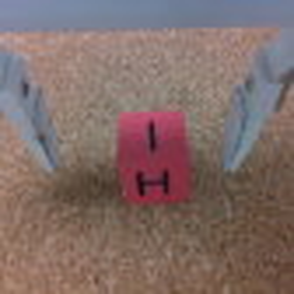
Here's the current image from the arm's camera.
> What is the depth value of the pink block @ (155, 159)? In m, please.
The camera is 0.162 m from the pink block @ (155, 159).
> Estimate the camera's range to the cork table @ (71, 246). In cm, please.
The depth is 18.6 cm.
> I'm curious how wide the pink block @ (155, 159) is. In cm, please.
That'd be about 3.1 cm.
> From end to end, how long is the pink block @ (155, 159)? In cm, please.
About 4.4 cm, I think.
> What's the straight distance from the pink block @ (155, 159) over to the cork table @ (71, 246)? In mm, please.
I get 66 mm.
